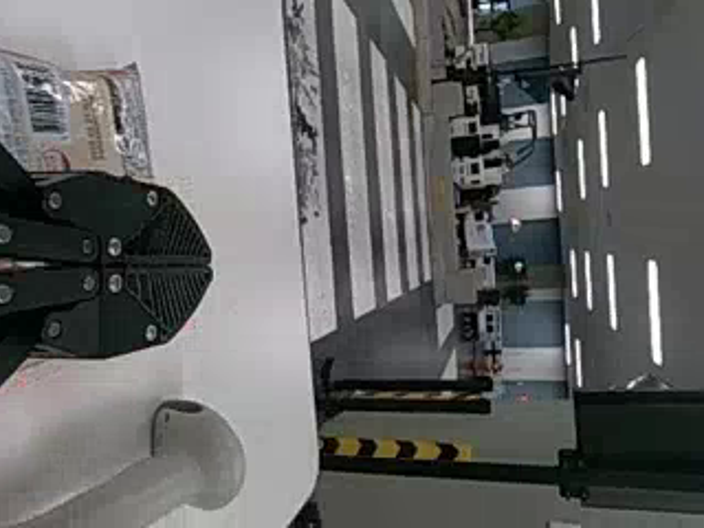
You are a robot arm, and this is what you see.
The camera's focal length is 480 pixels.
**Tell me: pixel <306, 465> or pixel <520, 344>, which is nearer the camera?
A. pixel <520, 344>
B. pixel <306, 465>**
B. pixel <306, 465>

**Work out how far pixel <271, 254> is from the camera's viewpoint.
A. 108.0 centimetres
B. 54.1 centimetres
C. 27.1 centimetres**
B. 54.1 centimetres

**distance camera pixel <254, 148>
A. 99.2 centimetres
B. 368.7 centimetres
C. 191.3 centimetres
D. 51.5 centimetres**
D. 51.5 centimetres

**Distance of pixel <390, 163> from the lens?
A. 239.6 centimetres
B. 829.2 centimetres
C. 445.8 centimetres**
C. 445.8 centimetres

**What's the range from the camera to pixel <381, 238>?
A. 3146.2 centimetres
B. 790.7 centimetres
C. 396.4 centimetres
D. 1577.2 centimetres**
C. 396.4 centimetres

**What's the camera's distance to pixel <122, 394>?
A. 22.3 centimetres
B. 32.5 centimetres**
B. 32.5 centimetres

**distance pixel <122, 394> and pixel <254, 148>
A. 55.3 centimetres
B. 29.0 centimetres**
B. 29.0 centimetres

